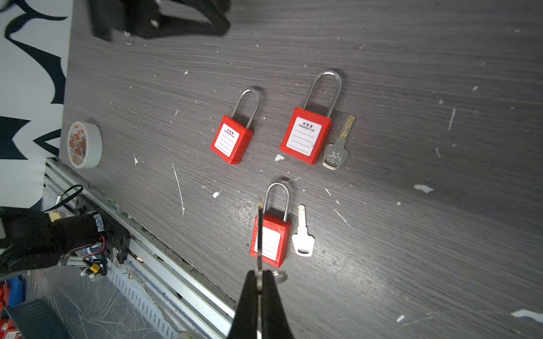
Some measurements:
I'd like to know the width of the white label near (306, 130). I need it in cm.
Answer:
2.7 centimeters or so.
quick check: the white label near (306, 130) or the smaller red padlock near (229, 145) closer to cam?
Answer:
The white label, I think.
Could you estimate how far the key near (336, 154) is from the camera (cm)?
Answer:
Roughly 19.5 centimeters.
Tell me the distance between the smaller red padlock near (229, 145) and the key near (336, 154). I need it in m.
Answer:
The distance is about 0.123 meters.
